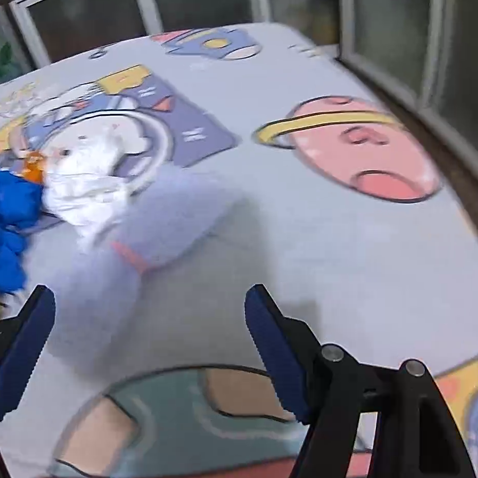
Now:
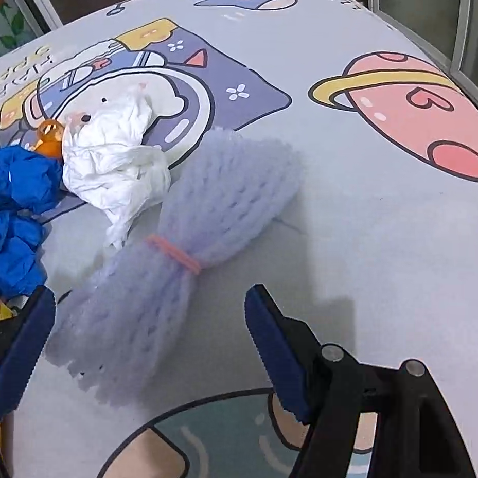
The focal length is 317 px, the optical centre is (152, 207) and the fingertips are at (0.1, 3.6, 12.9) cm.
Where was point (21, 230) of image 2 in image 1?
[8, 240]
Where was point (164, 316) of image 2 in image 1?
[119, 308]
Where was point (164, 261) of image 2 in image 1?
[122, 266]
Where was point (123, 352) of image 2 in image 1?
[85, 338]
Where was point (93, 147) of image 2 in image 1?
[70, 175]
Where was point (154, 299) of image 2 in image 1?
[112, 295]
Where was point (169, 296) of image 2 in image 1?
[123, 293]
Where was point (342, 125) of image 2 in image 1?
[278, 161]
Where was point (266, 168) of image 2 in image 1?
[208, 196]
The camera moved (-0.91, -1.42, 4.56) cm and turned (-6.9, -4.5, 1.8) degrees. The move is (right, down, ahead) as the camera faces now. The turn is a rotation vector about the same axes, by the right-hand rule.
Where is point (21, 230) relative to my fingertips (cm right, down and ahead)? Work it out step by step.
Match in image 1: (8, 240)
Lens distortion: too large to triangulate
Estimated depth ≈ 19.1 cm
Right of the camera ≈ -8.4 cm
Down from the camera ≈ 1.4 cm
Offset = (right, down, depth) - fingertips = (-8.4, 1.4, 19.1) - (0.1, 3.6, 12.9) = (-8.5, -2.2, 6.2) cm
Is that point where the fingertips would close? no
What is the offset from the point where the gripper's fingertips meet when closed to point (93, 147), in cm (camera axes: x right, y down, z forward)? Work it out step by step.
Match in image 1: (70, 175)
Lens distortion: small
Corrected for the turn = (70, 175) rotated by (6.9, 4.5, -1.8) degrees = (93, 139)
Shift in y = 139 - 147 = -8 px, too small to triangulate
Estimated depth ≈ 18.7 cm
Right of the camera ≈ -3.5 cm
Down from the camera ≈ -3.7 cm
Offset = (right, down, depth) - fingertips = (-3.5, -3.7, 18.7) - (0.1, 3.6, 12.9) = (-3.6, -7.3, 5.8) cm
Is that point where the fingertips would close? no
